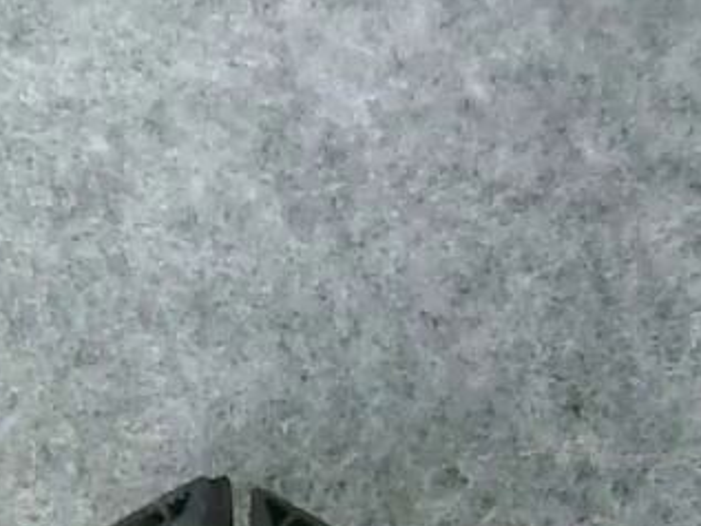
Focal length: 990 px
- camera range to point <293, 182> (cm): 14.9
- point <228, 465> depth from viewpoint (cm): 14.0
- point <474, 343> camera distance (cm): 14.5
